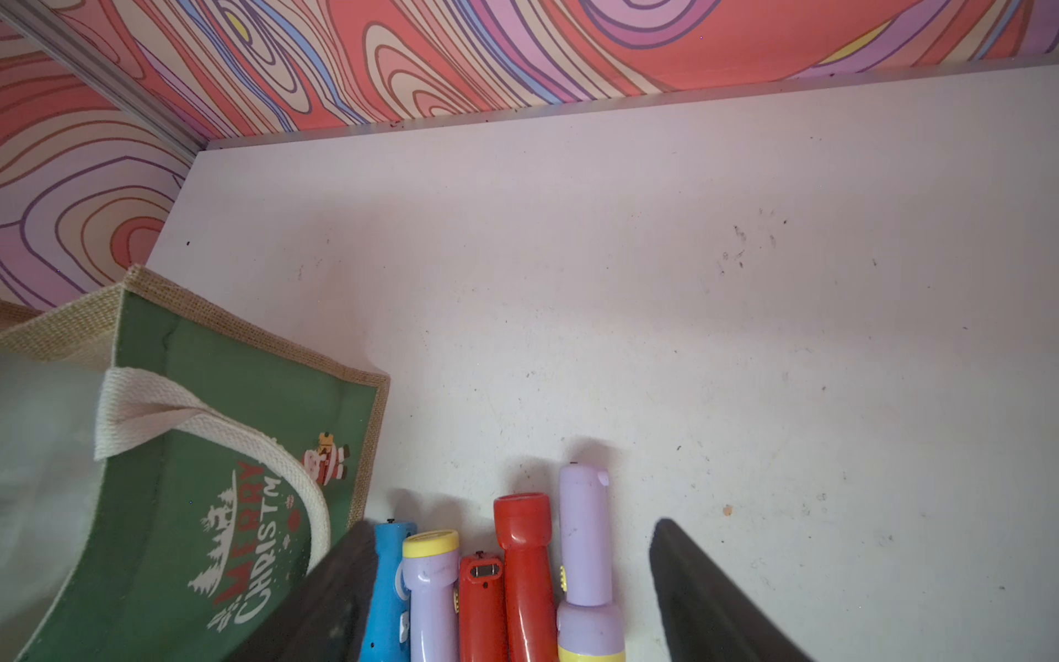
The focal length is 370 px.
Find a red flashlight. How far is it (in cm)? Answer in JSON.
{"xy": [520, 513], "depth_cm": 28.2}
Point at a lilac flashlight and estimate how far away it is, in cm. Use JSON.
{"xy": [590, 614], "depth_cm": 25.1}
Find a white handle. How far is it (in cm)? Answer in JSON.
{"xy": [145, 405], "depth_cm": 18.4}
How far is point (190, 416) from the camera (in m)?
0.197
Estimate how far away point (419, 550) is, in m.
0.289
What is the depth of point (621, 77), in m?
0.425
